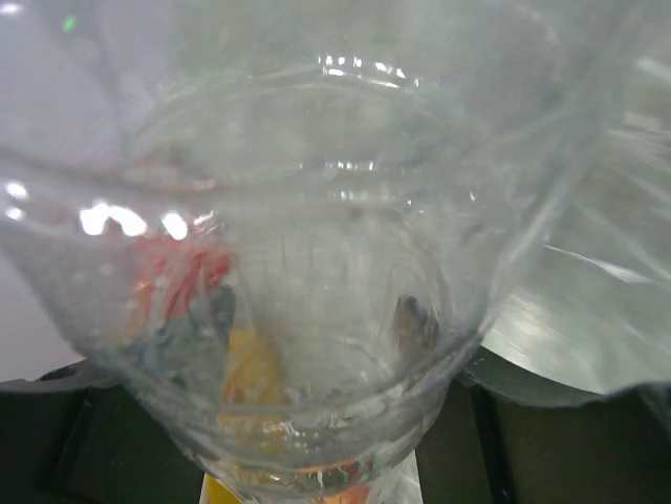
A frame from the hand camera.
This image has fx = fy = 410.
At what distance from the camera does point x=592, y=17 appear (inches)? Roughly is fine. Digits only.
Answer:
10
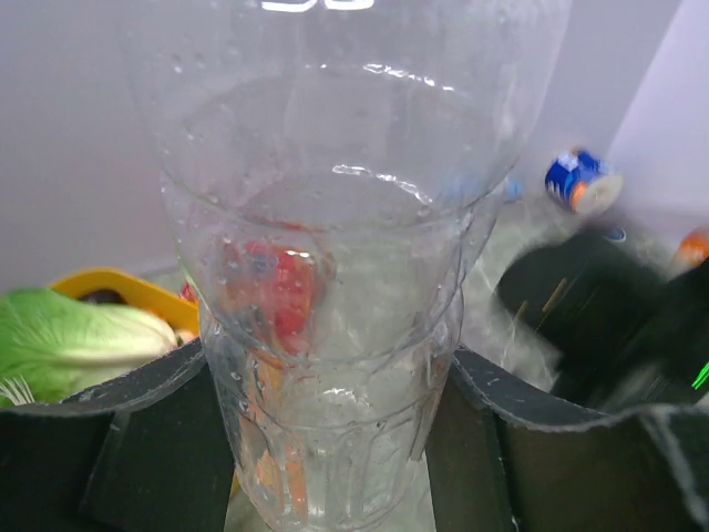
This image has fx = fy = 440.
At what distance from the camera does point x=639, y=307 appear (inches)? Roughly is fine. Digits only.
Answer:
8
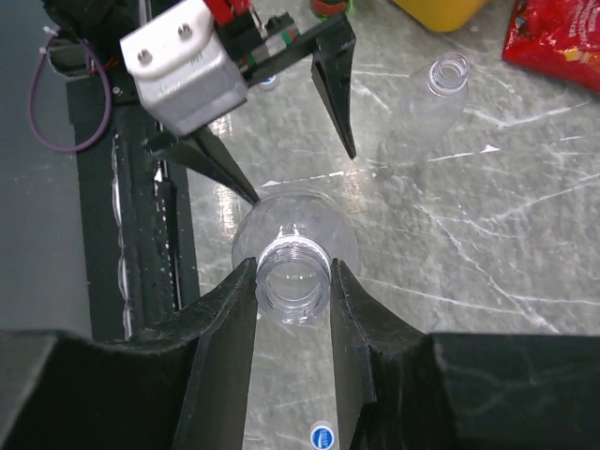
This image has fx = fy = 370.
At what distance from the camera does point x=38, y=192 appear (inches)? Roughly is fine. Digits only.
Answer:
20
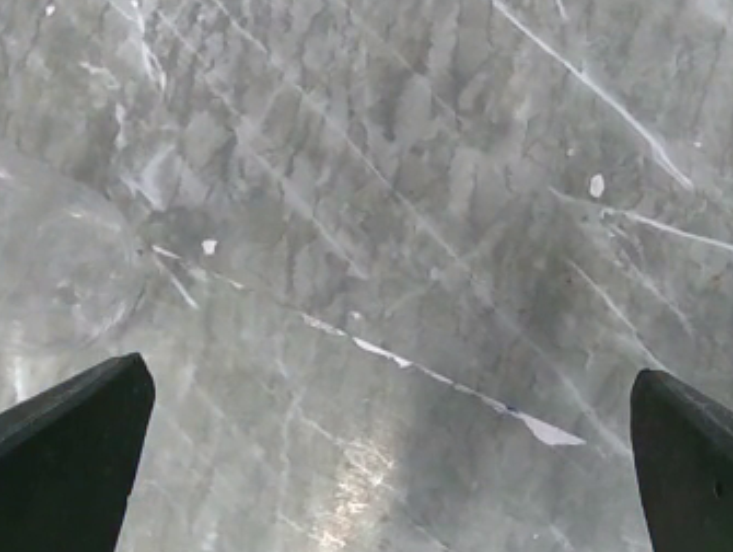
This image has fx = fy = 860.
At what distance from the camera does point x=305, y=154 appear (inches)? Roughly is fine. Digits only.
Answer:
13
